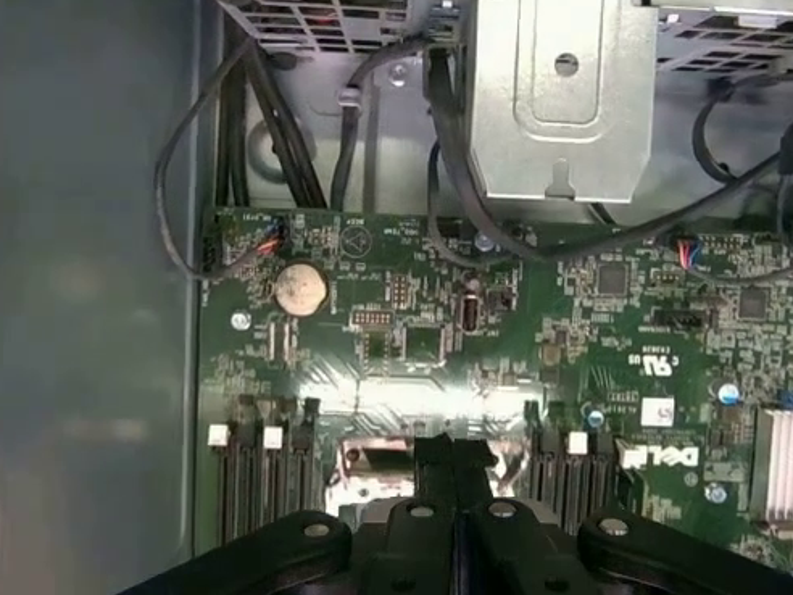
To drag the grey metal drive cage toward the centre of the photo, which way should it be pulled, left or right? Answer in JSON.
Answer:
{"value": "left"}
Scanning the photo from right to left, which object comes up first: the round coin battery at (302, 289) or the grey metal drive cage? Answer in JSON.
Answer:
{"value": "the grey metal drive cage"}
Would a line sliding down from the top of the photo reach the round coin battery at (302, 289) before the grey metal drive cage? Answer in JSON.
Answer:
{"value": "no"}
